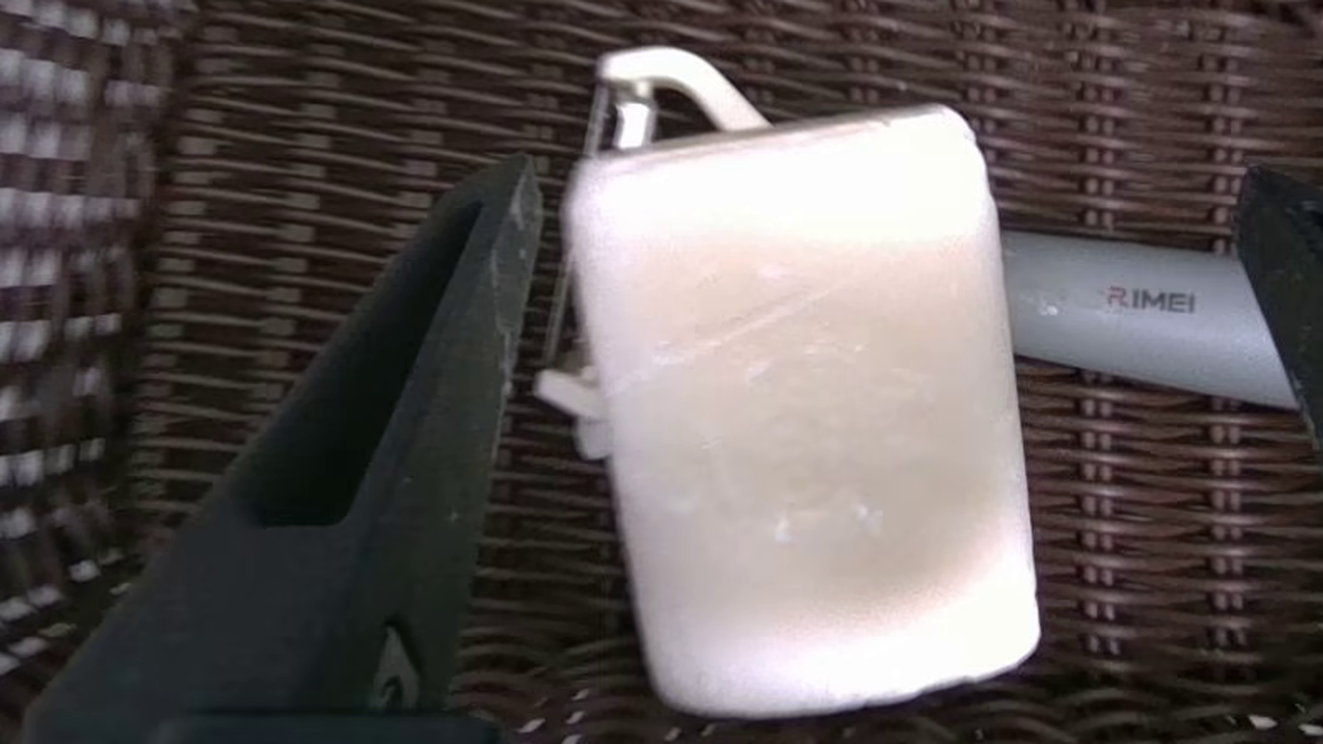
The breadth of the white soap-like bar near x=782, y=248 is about 6.0 centimetres.
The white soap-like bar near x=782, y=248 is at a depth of 15.8 centimetres.
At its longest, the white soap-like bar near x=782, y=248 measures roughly 8.7 centimetres.
